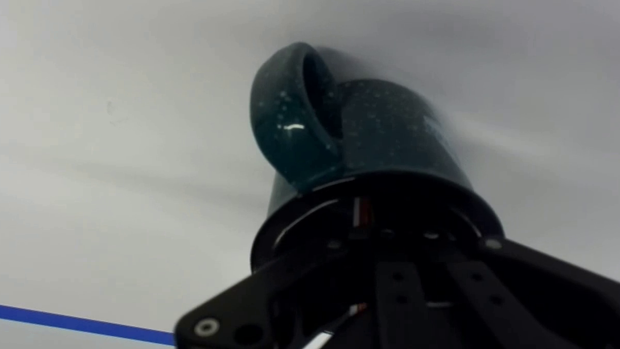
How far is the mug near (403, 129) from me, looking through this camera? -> 15.0cm
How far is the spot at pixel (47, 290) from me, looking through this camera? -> 32.4cm
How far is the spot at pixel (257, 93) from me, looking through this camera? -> 13.7cm
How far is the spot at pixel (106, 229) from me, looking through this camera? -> 27.5cm
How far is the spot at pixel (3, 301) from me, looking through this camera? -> 33.7cm
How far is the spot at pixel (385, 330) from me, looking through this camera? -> 7.6cm
